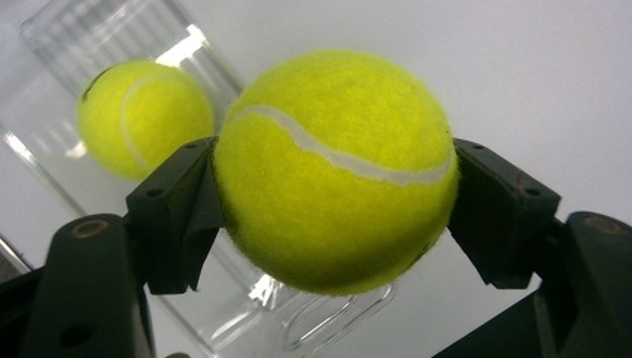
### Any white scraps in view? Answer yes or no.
no

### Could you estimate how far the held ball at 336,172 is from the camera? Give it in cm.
about 6.4 cm

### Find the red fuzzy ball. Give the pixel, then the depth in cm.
not in frame

